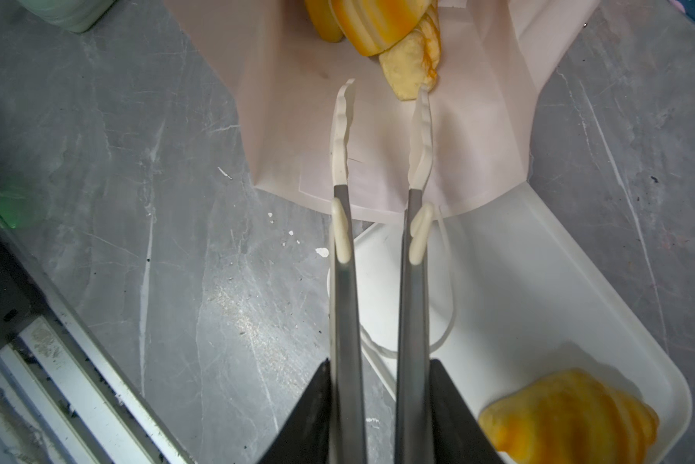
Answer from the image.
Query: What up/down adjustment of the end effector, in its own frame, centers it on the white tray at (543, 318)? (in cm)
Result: 10.2 down
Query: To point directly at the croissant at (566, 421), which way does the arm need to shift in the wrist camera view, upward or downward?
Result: down
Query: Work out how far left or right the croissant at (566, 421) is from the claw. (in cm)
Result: 14.6 right
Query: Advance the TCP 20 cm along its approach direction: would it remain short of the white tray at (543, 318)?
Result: No.
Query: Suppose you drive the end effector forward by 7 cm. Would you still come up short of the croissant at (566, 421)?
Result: No.
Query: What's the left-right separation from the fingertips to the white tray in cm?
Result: 16.1 right
